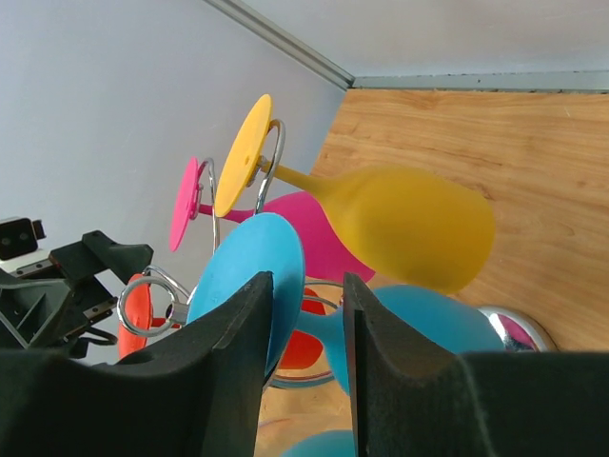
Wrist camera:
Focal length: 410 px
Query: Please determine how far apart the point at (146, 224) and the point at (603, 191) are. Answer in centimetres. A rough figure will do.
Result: 76 centimeters.
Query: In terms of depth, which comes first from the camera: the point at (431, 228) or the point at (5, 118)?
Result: The point at (431, 228).
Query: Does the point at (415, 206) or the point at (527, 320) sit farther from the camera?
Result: The point at (527, 320).
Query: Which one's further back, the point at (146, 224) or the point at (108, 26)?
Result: The point at (146, 224).
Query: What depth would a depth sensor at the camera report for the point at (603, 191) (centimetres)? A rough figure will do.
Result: 38 centimeters.
